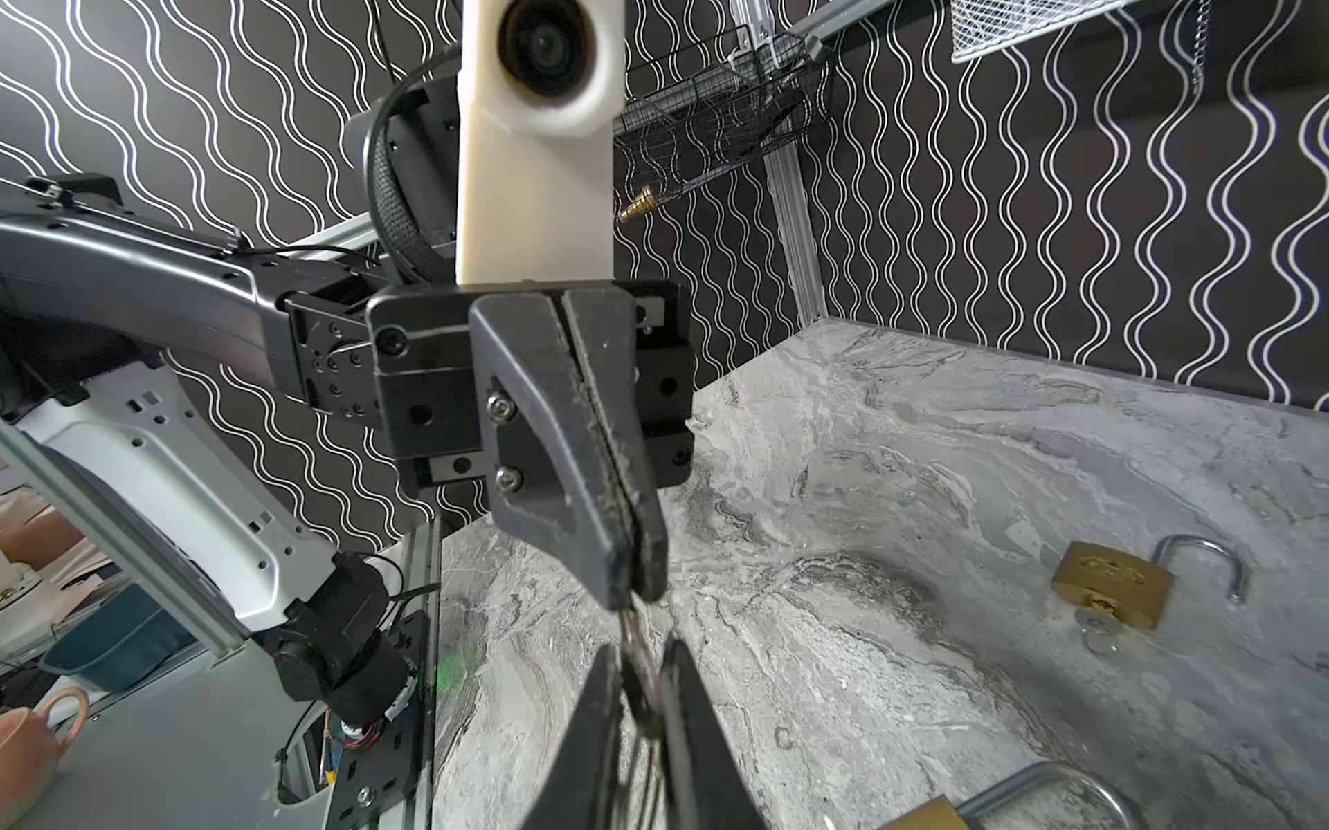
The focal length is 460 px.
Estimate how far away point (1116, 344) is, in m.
0.481
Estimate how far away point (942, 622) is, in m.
0.327
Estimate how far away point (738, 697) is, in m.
0.337
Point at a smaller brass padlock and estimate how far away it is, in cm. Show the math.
Position in the image: (1109, 580)
Edge pixels: (1101, 610), (1124, 552)
Apparent span = sqrt((1124 - 1101)^2 + (610 - 552)^2) = 62 px
Physical span ≈ 4.1 cm
Distance from the camera = focal length * physical span / apparent span = 460 * 4.1 / 62 = 30.4 cm
